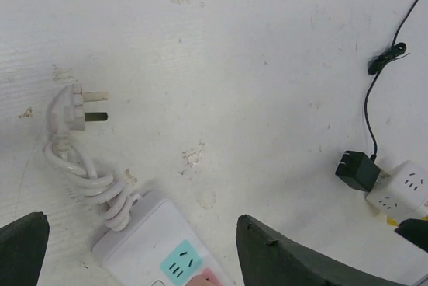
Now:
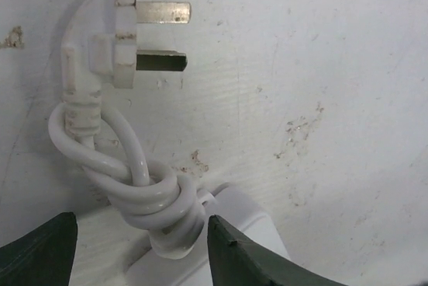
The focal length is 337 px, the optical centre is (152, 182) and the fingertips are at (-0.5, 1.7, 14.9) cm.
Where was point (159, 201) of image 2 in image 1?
[102, 187]
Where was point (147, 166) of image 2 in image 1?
[96, 169]
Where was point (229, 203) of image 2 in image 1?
[151, 199]
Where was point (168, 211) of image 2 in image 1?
[107, 193]
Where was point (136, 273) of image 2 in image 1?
[96, 248]
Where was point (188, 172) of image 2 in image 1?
[125, 182]
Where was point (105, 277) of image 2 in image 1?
[79, 253]
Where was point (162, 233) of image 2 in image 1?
[108, 209]
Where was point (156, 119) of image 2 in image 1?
[101, 151]
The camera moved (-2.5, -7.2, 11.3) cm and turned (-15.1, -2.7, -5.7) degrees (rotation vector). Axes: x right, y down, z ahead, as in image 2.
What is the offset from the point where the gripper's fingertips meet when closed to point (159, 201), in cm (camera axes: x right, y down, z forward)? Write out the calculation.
Same point in image 1: (102, 187)
Lens distortion: small
Without the rotation = (102, 187) rotated by (15.1, 2.7, 5.7) degrees = (121, 92)
Shift in y = 92 − 201 = -109 px
Pixels from centre = 92 − 182 = -90 px
Depth = (focal length × move down − pixels from centre × move ahead) / shift = (337 × (-7.2) − (-90) × 11.3) / (-109) = (-2426.4 − (-1017)) / (-109) = -1409.4 / (-109) = 12.9 cm
Right of the camera = (x − centre x) × depth / focal length = (159 − 152) × 12.9 / 337 = 0.3 cm
Down from the camera = (y − centre y) × depth / focal length = (201 − 182) × 12.9 / 337 = 0.7 cm
Offset = (right, down, depth) − fingertips = (0.3, 0.7, 12.9) − (-0.5, 1.7, 14.9) = (0.8, -1.0, -2.0) cm
Between the fingers? no
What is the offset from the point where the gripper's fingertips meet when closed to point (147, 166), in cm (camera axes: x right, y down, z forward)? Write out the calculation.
Same point in image 1: (96, 169)
Lens distortion: small
Without the rotation = (96, 169) rotated by (15.1, 2.7, 5.7) degrees = (116, 72)
Shift in y = 72 − 166 = -94 px
Pixels from centre = 72 − 182 = -110 px
Depth = (focal length × move down − pixels from centre × move ahead) / shift = (337 × (-7.2) − (-110) × 11.3) / (-94) = (-2426.4 − (-1243)) / (-94) = -1183.4 / (-94) = 12.6 cm
Right of the camera = (x − centre x) × depth / focal length = (147 − 152) × 12.6 / 337 = -0.2 cm
Down from the camera = (y − centre y) × depth / focal length = (166 − 182) × 12.6 / 337 = -0.6 cm
Offset = (right, down, depth) − fingertips = (-0.2, -0.6, 12.6) − (-0.5, 1.7, 14.9) = (0.3, -2.3, -2.3) cm
Between the fingers? no
